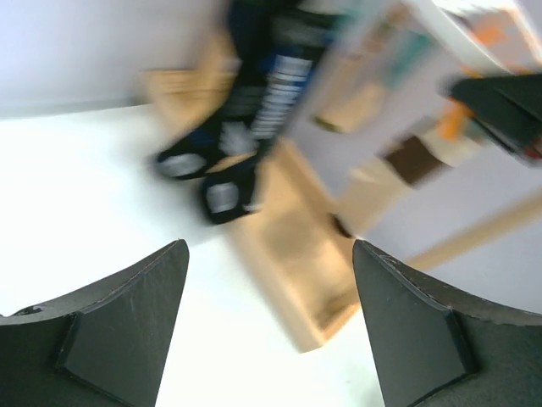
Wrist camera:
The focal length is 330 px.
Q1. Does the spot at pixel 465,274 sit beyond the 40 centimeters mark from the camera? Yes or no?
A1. yes

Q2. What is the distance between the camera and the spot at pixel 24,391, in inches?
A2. Approximately 2.3 inches.

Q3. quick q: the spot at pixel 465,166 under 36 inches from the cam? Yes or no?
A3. yes

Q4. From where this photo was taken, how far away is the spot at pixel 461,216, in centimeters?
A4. 68.4 centimeters from the camera.

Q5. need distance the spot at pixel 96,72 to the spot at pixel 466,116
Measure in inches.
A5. 21.7 inches or so.

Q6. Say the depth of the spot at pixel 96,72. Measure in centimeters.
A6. Maybe 54.7 centimeters.

